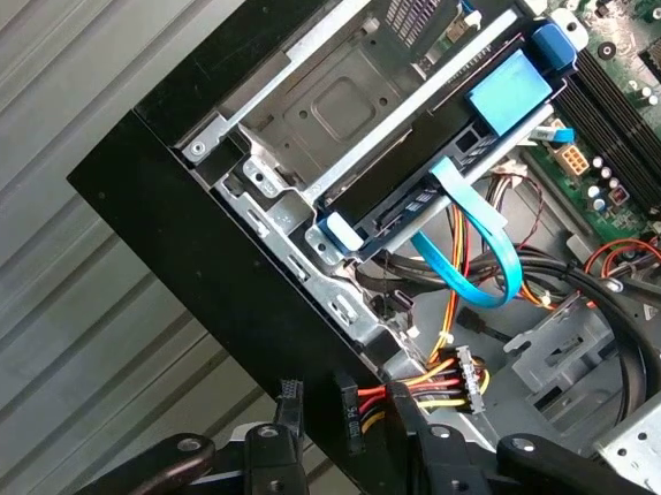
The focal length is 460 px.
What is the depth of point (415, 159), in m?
0.18
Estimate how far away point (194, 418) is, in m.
0.35
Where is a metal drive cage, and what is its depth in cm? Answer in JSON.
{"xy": [344, 115], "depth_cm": 32.5}
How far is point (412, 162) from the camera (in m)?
0.18
